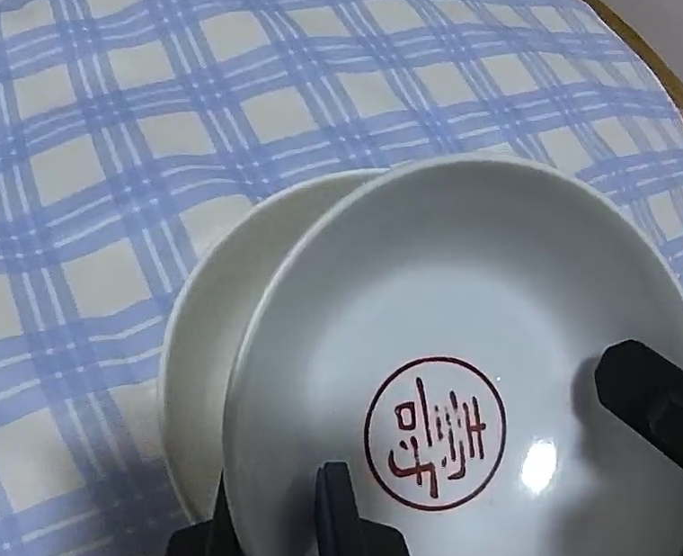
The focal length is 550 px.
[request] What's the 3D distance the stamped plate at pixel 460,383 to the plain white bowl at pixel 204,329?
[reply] About 2.7 inches.
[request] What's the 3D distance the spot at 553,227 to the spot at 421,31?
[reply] About 8.7 inches.
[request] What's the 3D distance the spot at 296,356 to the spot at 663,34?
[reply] About 49.6 inches.
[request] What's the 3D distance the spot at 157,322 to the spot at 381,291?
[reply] About 3.6 inches.
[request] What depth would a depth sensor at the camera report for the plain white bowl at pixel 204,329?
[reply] About 5.5 inches.
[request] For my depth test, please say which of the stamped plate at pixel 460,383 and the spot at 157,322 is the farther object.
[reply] The spot at 157,322.
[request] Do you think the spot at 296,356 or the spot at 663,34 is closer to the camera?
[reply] The spot at 296,356.
